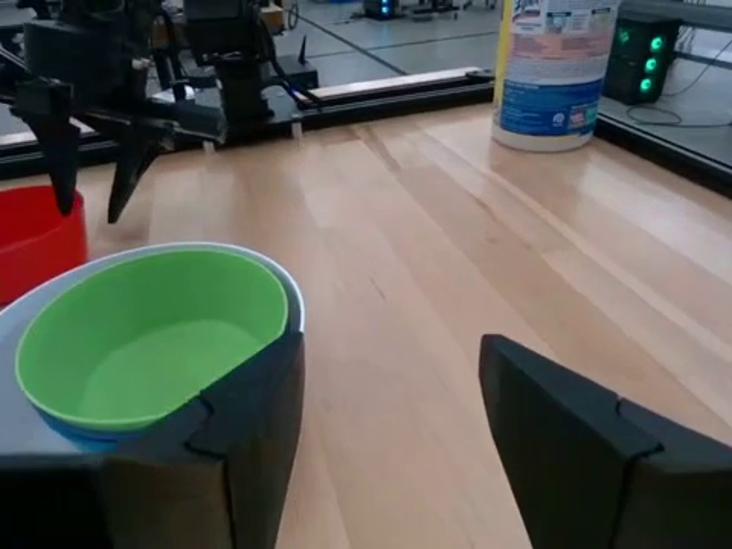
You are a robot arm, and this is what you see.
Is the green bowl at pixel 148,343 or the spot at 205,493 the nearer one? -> the spot at 205,493
